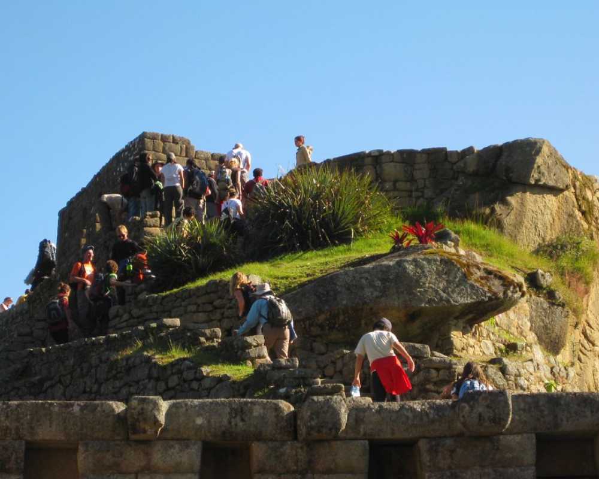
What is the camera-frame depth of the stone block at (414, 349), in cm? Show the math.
Opposite edges: (402, 345), (430, 348)
True span parallel to the image plane: about 32.2 cm
Apparent span = sqrt((430 - 402)^2 + (348 - 345)^2) = 28 px
Focal length: about 1630 px
Distance = focal length * true span / apparent span = 1630 * 32.2 / 28 = 1874.5 cm
